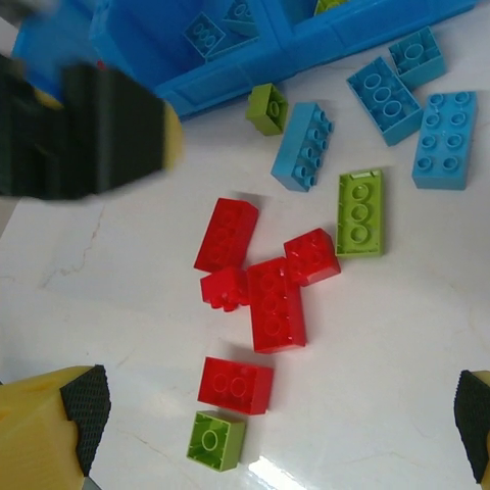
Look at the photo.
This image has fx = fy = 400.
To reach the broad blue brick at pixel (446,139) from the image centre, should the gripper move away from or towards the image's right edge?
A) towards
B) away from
A
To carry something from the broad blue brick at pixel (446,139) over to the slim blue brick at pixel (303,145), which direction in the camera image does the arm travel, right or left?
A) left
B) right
A
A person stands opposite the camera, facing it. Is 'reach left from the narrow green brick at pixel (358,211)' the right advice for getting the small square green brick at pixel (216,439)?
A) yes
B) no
B
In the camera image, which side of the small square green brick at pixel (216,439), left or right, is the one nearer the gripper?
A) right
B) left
A
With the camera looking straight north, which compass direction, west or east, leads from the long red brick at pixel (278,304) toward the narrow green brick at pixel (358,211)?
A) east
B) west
A
